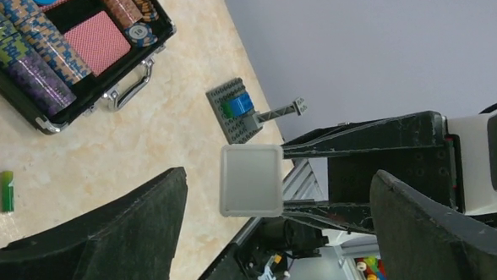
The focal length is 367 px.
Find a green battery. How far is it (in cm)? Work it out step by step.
Position in the image: (7, 191)
Opposite edges: (6, 171), (6, 212)
Size in pixels = 212 − 171 = 41 px
Actual size ≈ 4.3 cm
Depth = focal length × actual size ÷ size in pixels = 367 × 4.3 ÷ 41 = 38.5 cm
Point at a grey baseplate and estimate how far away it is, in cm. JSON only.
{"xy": [232, 127], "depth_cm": 74.6}
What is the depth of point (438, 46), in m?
0.776
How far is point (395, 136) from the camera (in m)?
0.224
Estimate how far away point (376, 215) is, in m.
0.136
